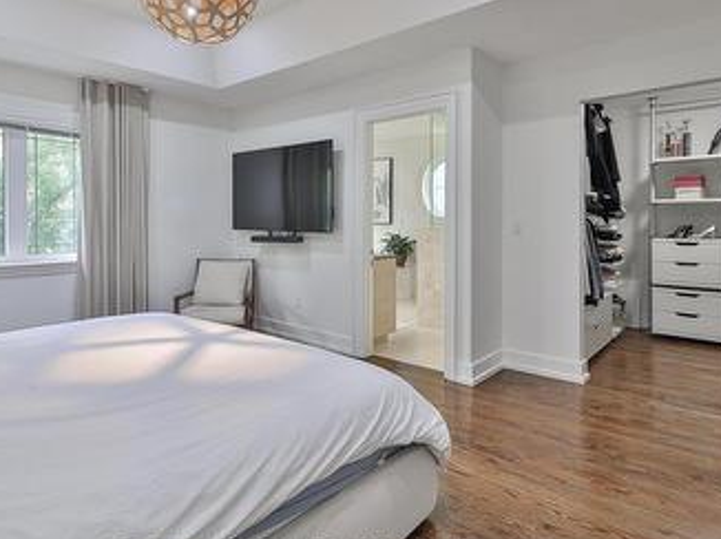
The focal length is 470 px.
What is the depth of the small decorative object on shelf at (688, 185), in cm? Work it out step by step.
Edge pixels: (673, 186), (705, 186)
Actual size ~ 30.3 cm
Size in pixels = 705 - 673 = 32 px
Distance = focal length * actual size / size in pixels = 470 * 30.3 / 32 = 445.0 cm
